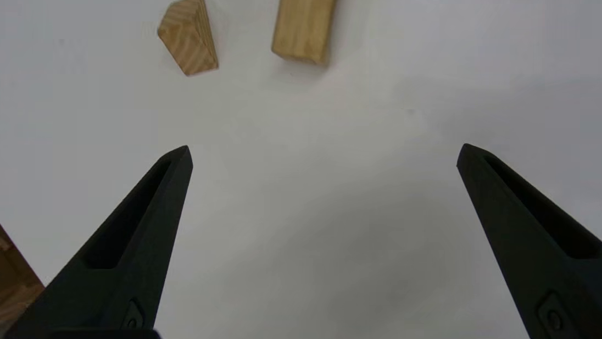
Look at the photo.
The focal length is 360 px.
Find the distance between point (513, 23) and the camera.
Answer: About 7.6 inches.
Find the distance between point (245, 332) and the camera.
Answer: About 10.2 inches.
Find the distance between point (530, 43) and the camera.
Answer: About 7.6 inches.
Find the distance between point (587, 125) and the camera.
Answer: About 7.6 inches.
Find the distance between point (302, 76) and the camera.
Answer: About 8.8 inches.
Find the distance between point (238, 239) and the camera.
Answer: About 9.8 inches.
Under 5.1 inches from the camera, point (281, 133)? Yes or no?
Answer: No.
